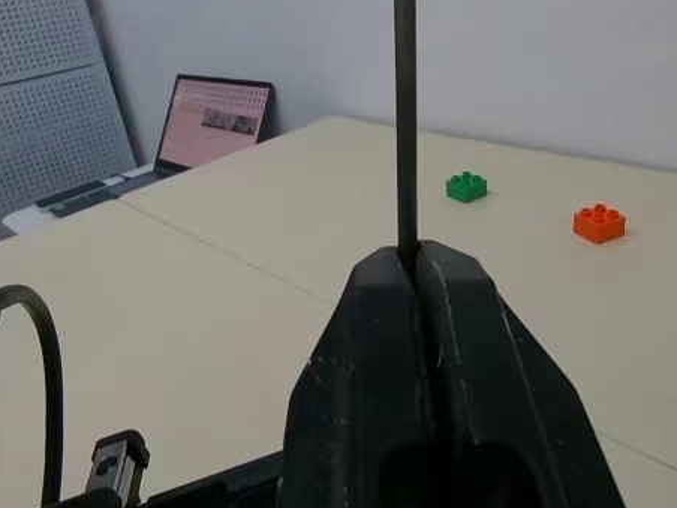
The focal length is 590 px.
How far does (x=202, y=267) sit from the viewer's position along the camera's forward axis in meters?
0.588

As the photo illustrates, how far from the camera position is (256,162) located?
839 mm

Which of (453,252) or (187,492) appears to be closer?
(453,252)

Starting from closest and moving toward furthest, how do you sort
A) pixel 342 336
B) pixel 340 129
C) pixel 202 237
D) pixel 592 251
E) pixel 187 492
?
pixel 342 336
pixel 187 492
pixel 592 251
pixel 202 237
pixel 340 129

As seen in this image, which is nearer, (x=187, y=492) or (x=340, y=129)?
(x=187, y=492)

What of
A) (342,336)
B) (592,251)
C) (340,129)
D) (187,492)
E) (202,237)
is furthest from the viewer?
(340,129)

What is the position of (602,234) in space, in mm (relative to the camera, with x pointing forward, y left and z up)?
(513, -232, 17)

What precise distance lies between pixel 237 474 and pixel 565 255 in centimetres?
40.8

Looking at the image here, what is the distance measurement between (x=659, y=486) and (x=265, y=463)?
23.0 centimetres

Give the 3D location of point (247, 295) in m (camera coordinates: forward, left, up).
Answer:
(0.528, 0.079, -0.036)

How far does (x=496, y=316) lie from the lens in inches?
2.84

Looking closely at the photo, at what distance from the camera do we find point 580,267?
0.488m

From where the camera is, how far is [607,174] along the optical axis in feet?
2.091

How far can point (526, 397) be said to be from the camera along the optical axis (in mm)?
64

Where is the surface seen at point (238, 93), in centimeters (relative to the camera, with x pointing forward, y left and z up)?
(113.1, 19.2, 31.1)

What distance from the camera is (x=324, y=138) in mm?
892

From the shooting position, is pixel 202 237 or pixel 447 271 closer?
pixel 447 271

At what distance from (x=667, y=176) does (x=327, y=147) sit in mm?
442

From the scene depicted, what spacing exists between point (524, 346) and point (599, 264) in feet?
1.509

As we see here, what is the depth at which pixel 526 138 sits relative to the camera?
73.6cm

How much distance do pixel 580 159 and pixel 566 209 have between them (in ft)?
0.433

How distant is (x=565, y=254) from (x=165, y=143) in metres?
1.003

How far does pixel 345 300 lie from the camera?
0.078 m
